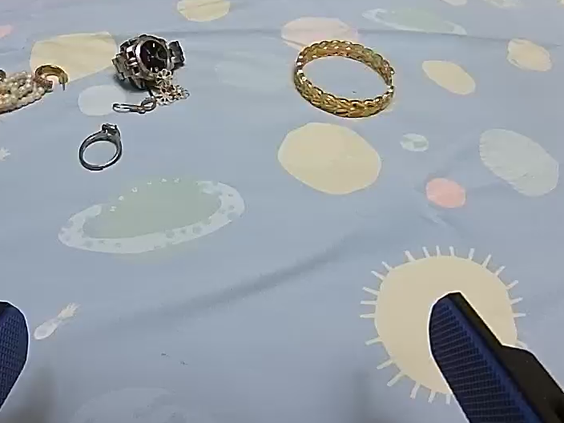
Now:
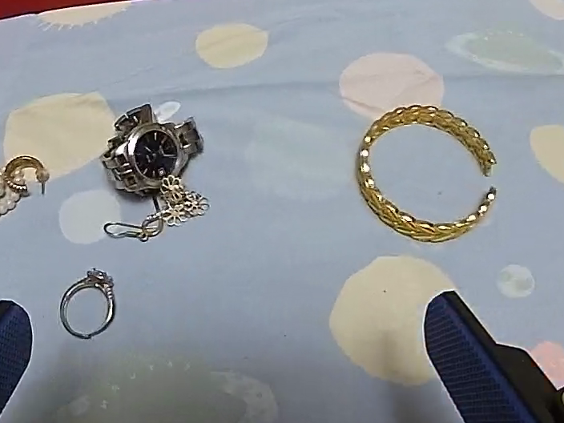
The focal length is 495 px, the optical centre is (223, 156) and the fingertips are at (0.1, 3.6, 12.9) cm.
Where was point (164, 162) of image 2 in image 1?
[159, 63]
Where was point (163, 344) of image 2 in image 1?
[159, 169]
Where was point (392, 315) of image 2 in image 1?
[323, 156]
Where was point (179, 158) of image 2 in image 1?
[168, 63]
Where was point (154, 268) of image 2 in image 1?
[150, 130]
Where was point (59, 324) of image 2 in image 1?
[78, 162]
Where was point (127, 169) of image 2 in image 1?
[134, 62]
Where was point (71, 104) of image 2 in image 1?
[85, 38]
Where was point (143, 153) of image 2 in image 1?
[145, 54]
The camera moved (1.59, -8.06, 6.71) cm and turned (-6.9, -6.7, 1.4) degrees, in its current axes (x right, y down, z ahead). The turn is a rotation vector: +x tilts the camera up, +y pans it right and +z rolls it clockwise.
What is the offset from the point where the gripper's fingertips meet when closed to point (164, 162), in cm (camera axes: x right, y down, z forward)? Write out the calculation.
In image 1: (159, 63)
Lens distortion: small
Without the rotation = (159, 63) rotated by (6.9, 6.7, -1.4) degrees = (213, 2)
Shift in y = 2 - 162 = -160 px
Pixels from centre = 2 - 156 = -154 px
Depth = (focal length × move down - pixels from centre × move ahead) / shift = (495 × (-8.06) - (-154) × 6.71) / (-160) = (-3989.7 - (-1033.34)) / (-160) = -2956.36 / (-160) = 18.5 cm
Right of the camera = (x - centre x) × depth / focal length = (164 - 223) × 18.5 / 495 = -2.2 cm
Down from the camera = (y - centre y) × depth / focal length = (162 - 156) × 18.5 / 495 = 0.2 cm
Offset = (right, down, depth) - fingertips = (-2.2, 0.2, 18.5) - (0.1, 3.6, 12.9) = (-2.3, -3.4, 5.6) cm
Between the fingers? no
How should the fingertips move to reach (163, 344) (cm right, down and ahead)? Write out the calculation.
In image 1: (159, 169)
Lens distortion: small
Without the rotation = (159, 169) rotated by (6.9, 6.7, -1.4) degrees = (217, 110)
Shift in y = 110 - 344 = -234 px
Pixels from centre = 110 - 156 = -46 px
Depth = (focal length × move down - pixels from centre × move ahead) / shift = (495 × (-8.06) - (-46) × 6.71) / (-234) = (-3989.7 - (-308.66)) / (-234) = -3681.04 / (-234) = 15.7 cm
Right of the camera ≈ -2.0 cm
Down from the camera ≈ 6.3 cm
Offset = (right, down, depth) - fingertips = (-2.0, 6.3, 15.7) - (0.1, 3.6, 12.9) = (-2.1, 2.7, 2.8) cm
Between the fingers? no
